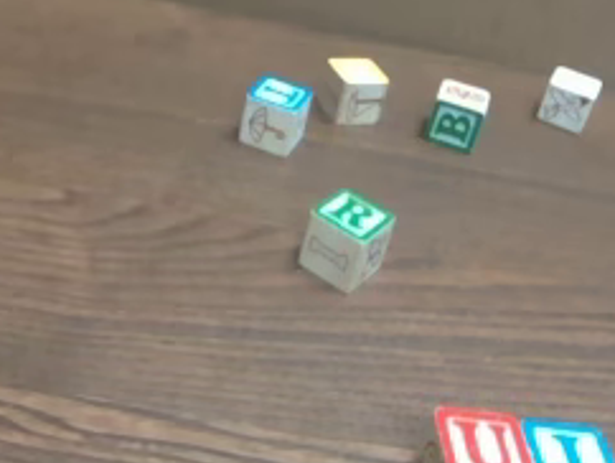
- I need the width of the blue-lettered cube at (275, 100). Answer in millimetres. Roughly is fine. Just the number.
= 35
